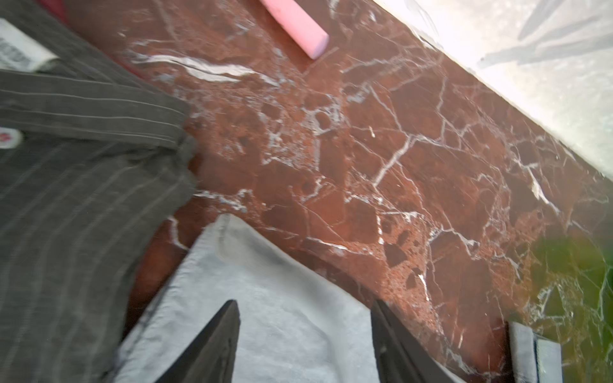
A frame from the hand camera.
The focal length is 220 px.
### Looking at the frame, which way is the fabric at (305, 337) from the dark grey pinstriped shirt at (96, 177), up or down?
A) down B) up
A)

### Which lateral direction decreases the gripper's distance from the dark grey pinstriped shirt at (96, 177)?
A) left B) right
A)

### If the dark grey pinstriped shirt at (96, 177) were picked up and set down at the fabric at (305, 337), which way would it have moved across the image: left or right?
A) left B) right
B)

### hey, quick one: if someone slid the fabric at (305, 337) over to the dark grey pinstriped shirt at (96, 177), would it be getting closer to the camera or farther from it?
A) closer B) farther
A)

